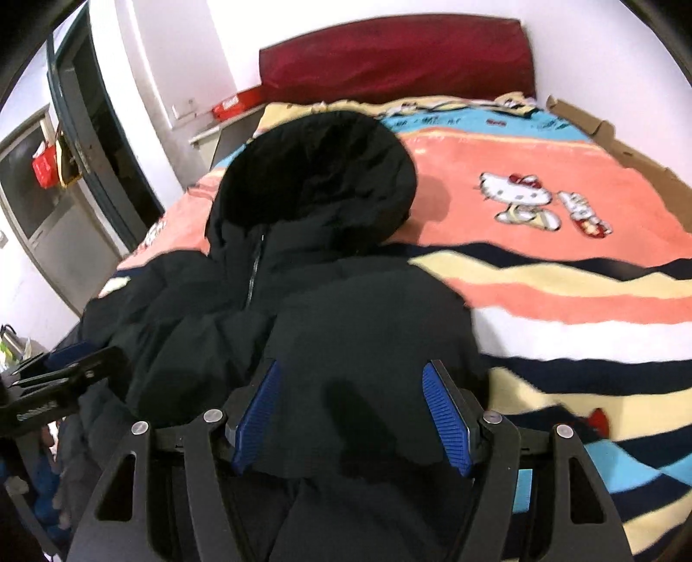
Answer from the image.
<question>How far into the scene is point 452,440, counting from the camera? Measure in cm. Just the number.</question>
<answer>7.3</answer>
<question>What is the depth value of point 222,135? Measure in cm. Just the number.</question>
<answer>104.3</answer>
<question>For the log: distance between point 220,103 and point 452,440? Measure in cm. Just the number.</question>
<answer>167.3</answer>
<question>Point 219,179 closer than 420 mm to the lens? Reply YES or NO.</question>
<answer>NO</answer>
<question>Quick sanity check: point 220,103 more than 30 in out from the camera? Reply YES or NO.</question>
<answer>YES</answer>
